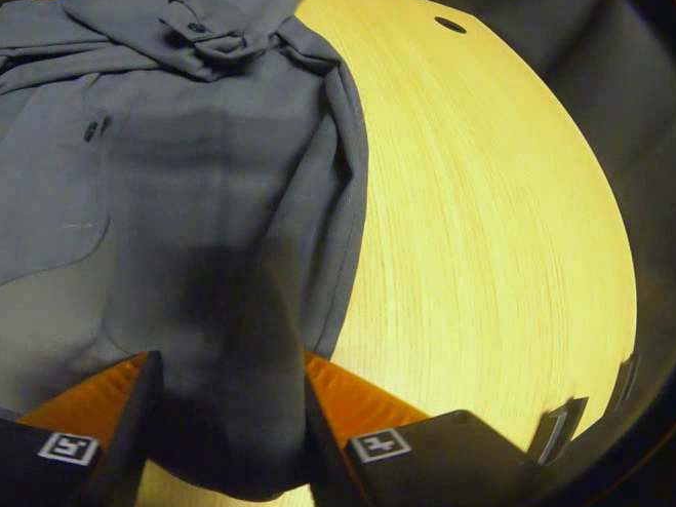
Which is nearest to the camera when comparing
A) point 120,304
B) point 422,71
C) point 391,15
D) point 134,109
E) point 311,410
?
point 311,410

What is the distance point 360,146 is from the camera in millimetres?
201

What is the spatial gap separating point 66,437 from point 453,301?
19.0cm

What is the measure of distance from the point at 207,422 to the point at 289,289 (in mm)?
77

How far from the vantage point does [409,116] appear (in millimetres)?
244

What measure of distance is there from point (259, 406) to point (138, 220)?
0.381 ft

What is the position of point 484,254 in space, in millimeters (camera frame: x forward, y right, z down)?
(206, 100, 3)

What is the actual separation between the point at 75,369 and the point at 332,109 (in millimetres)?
231

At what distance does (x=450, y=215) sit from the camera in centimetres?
21.1

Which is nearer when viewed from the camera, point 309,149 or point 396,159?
point 309,149

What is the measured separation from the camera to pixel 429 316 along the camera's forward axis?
17.7cm

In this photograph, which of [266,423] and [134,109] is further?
[134,109]

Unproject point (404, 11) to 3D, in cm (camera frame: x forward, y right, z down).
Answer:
(37.5, 15.0, -39.6)

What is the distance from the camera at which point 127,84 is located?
175 millimetres

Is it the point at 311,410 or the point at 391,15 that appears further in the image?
the point at 391,15

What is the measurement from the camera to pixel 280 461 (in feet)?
0.312

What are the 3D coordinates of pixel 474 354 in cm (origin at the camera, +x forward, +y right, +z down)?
(17.7, 8.6, 6.7)

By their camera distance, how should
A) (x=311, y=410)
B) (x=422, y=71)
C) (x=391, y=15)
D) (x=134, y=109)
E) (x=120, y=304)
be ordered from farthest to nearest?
1. (x=391, y=15)
2. (x=422, y=71)
3. (x=134, y=109)
4. (x=120, y=304)
5. (x=311, y=410)

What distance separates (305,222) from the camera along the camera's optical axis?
0.549ft

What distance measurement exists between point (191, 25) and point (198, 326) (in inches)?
8.94

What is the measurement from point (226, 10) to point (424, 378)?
323 mm

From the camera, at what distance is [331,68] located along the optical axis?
8.78 inches

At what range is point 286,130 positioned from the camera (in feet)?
0.636
